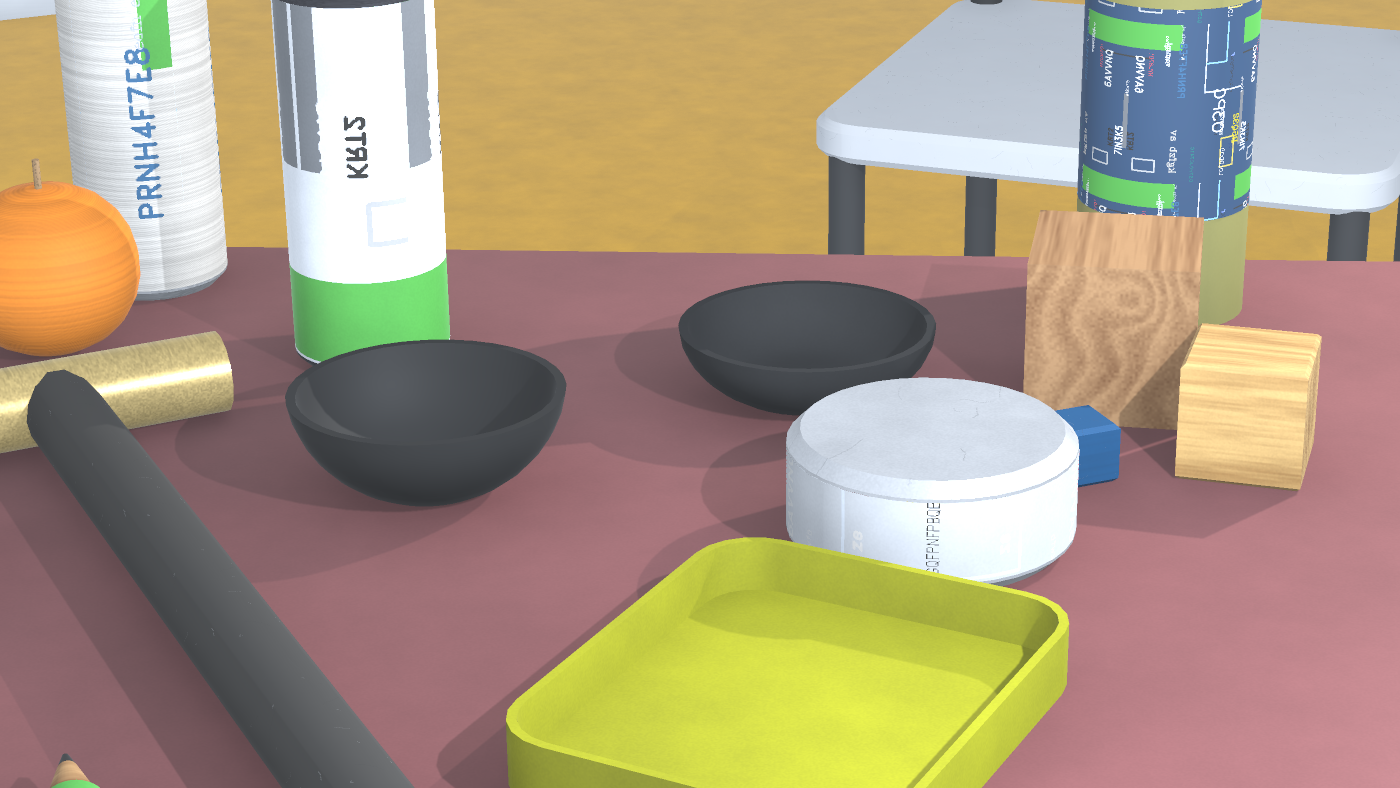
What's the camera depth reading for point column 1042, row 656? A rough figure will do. 73 cm
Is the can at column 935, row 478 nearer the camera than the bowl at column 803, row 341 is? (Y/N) Y
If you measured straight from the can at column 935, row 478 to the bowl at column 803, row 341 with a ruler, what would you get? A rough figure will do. 18 cm
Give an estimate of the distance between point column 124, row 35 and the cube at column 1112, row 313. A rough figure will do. 36 cm
